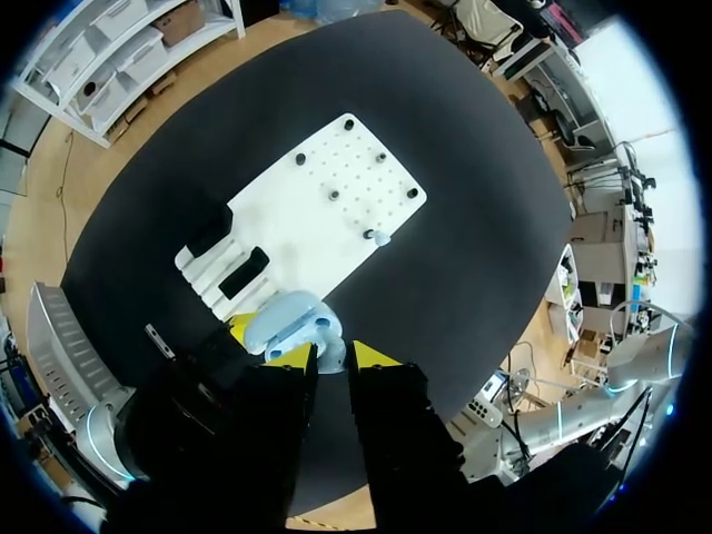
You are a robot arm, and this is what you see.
Which is more close to camera, the board at (323, 206) or the case at (290, 323)?

case

Pick the farther one: the point at (149, 325) or the point at (460, 198).

point at (460, 198)

How far apart are the board at (323, 206) and the case at (290, 323) in real space, point to point? [centimetres]

17.2

The point at (439, 107) to the point at (500, 126), how far? [centimetres]

15.3

Does the point at (289, 217) lie beyond 60 centimetres of the camera? (yes/no)

no

